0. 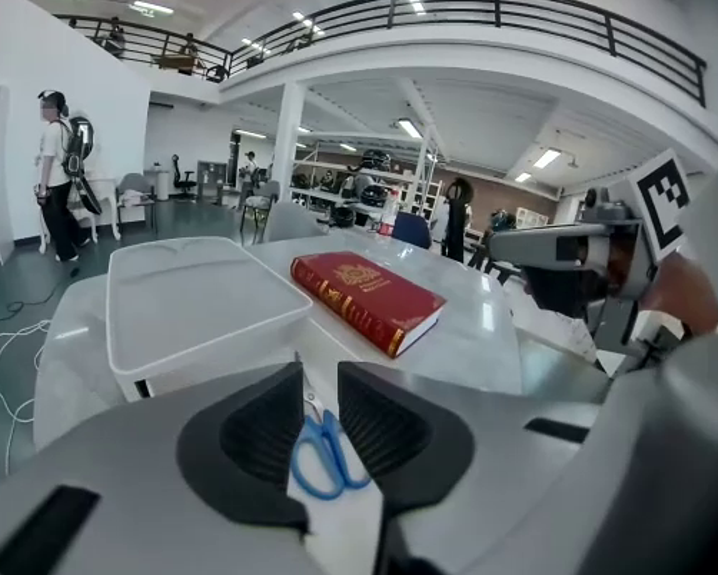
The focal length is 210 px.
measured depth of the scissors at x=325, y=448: 17 cm
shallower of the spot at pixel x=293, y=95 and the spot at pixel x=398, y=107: the spot at pixel x=293, y=95
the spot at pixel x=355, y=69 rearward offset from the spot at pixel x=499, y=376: 146 cm
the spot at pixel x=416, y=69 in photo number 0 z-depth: 159 cm
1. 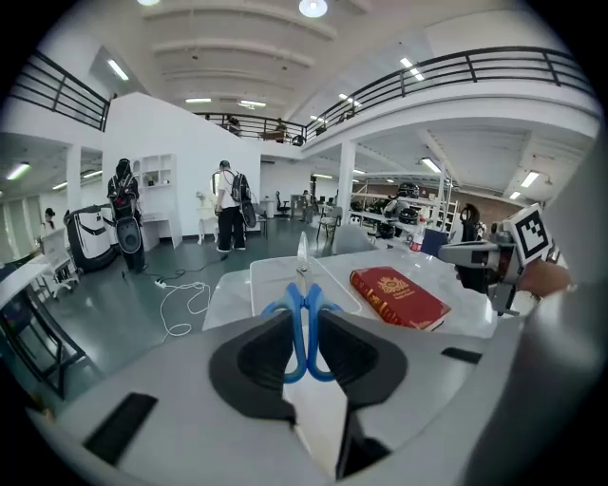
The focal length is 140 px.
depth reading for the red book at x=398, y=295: 34 cm
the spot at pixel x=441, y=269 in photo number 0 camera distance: 78 cm
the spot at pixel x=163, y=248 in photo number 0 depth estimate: 25 cm
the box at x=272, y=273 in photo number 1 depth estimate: 36 cm
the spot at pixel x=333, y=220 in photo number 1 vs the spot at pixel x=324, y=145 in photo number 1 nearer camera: the spot at pixel x=333, y=220 in photo number 1
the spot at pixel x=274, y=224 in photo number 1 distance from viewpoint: 462 cm
